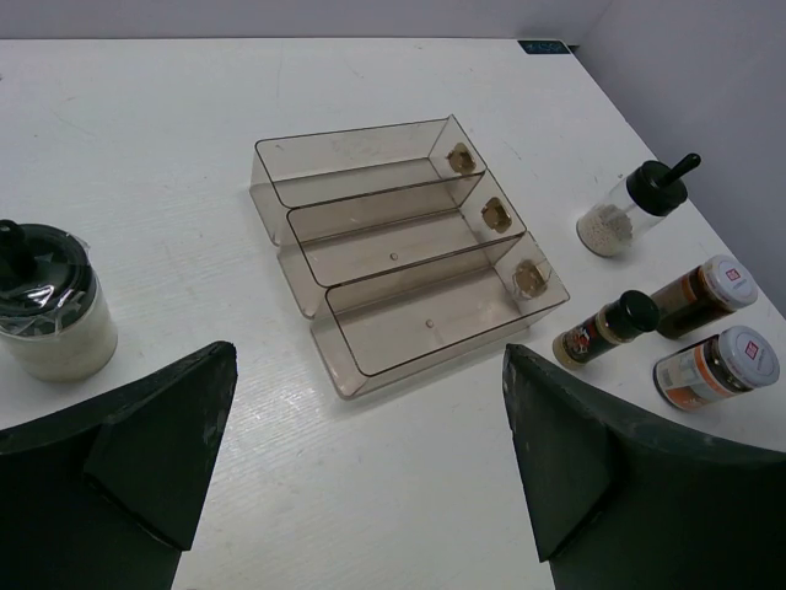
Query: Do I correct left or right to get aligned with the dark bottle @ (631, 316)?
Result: From what I can see, right.
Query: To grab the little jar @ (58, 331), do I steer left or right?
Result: Should be left.
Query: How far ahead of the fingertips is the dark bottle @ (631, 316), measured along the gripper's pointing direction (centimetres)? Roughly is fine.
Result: 17 cm in the pointing direction.
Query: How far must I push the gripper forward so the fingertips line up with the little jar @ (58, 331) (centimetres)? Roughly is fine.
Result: 8 cm in the pointing direction.
